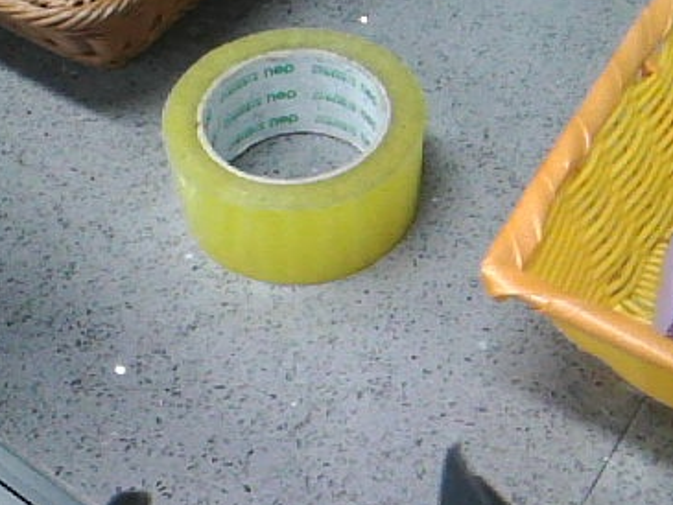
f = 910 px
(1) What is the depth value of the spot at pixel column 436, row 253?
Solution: 40.0 centimetres
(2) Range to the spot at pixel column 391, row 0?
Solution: 50.9 centimetres
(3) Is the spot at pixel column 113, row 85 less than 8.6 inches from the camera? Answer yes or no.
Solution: no
